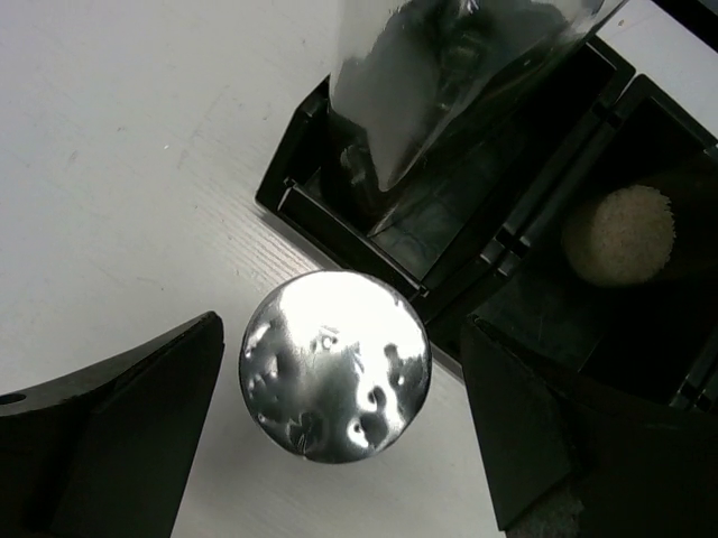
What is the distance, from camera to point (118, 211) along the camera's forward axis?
0.266 meters

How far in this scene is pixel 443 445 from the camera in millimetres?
275

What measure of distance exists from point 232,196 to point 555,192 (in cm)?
18.7

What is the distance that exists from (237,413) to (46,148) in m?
0.199

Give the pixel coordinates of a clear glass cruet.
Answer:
[449,90]

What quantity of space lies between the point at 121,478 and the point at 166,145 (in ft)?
0.771

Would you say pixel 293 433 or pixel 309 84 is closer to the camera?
pixel 293 433

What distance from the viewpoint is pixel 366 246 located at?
23.6 centimetres

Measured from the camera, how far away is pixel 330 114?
19.5cm

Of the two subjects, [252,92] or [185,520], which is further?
[252,92]

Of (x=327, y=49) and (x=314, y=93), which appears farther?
(x=327, y=49)

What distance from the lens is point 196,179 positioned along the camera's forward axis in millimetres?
274

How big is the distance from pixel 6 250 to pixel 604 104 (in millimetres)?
345

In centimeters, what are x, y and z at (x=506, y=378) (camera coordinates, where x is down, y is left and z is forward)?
(2.4, -3.5, 10.5)

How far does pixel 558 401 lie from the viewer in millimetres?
78

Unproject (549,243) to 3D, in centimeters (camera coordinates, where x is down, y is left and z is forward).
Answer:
(-2.2, -12.8, 29.6)

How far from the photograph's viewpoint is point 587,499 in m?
0.068

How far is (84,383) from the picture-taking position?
0.085 metres
